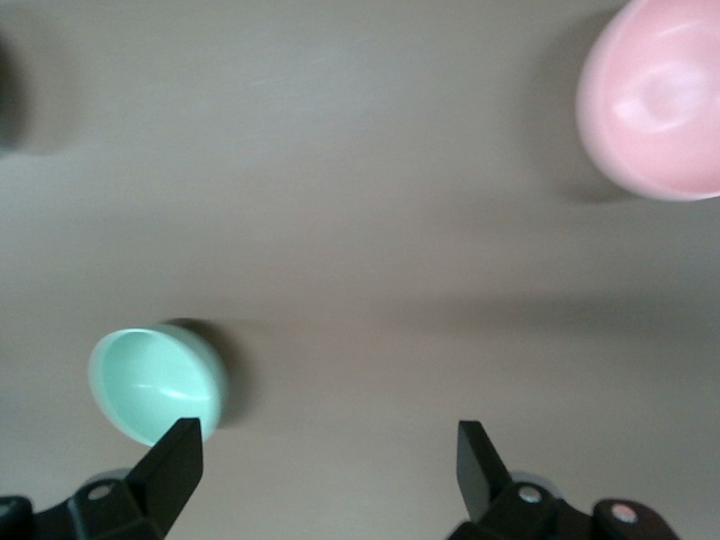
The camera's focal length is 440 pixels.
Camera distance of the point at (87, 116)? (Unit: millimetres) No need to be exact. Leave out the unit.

415

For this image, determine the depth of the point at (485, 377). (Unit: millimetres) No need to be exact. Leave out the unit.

402

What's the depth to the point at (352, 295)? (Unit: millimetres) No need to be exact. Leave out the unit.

407

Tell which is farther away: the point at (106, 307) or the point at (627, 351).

point at (106, 307)

